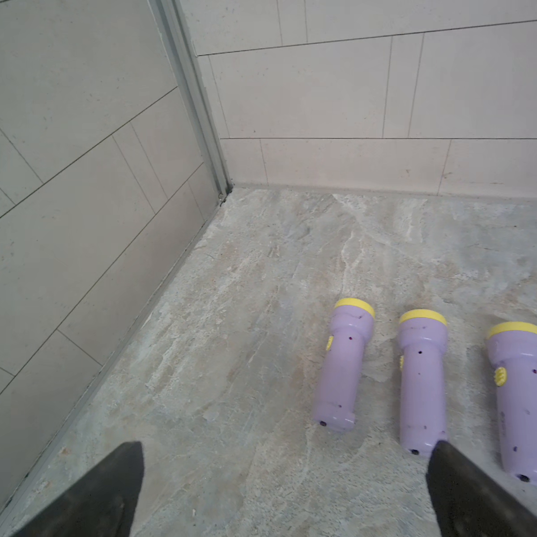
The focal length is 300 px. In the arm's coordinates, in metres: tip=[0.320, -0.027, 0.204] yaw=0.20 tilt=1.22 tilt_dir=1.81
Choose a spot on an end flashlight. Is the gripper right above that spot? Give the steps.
End flashlight: at (343, 368)
Going straight down, the gripper lands at: (317, 530)
Error right in the image ≈ 0.035 m
Error up in the image ≈ 0.107 m
Image right, in the arm's axes = (cos(yaw), sin(yaw)) = (cos(0.20), sin(0.20)) = (0.980, 0.199)
Image up, in the arm's axes = (-sin(yaw), cos(yaw)) = (-0.199, 0.980)
Move = error right × image right + error up × image up = 0.035 × (0.980, 0.199) + 0.107 × (-0.199, 0.980) = (0.013, 0.112) m
New position = tip + move = (0.320, -0.027) + (0.013, 0.112) = (0.333, 0.085) m
Length of the move = √(0.013² + 0.112²) = 0.113 m
Lined up (within 0.02 m)? 0.113 ≥ 0.02, so no
